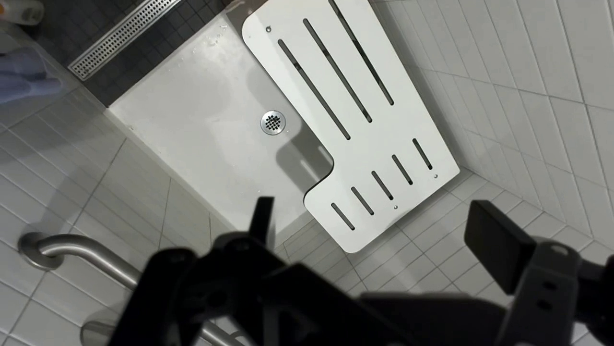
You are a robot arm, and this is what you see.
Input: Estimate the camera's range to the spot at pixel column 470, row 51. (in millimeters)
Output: Looks like 820 mm.
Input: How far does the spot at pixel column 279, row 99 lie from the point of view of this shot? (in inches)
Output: I'd say 62.1 in.
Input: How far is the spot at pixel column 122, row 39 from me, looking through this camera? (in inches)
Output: I'd estimate 52.0 in.
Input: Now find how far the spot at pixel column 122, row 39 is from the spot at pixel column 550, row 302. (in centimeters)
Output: roughly 154.1 cm
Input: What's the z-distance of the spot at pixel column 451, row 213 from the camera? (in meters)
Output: Roughly 1.288 m.
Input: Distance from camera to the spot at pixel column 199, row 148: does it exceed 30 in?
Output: Yes.
